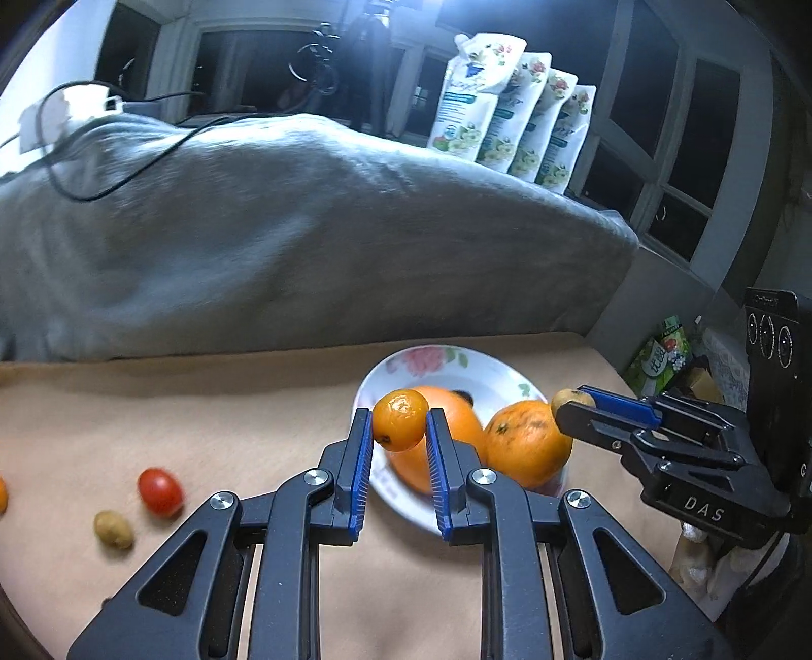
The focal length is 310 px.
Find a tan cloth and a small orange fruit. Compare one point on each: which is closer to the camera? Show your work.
Tan cloth: at (235, 422), depth ≈ 20.7 cm
Small orange fruit: at (399, 416), depth ≈ 11.7 cm
Depths: 11.7 < 20.7
Closer to the camera: small orange fruit
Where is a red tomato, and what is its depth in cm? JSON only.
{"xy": [159, 489], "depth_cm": 13.0}
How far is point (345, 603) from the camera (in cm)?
13.2
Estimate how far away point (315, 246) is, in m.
0.201
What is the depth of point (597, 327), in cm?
44.8
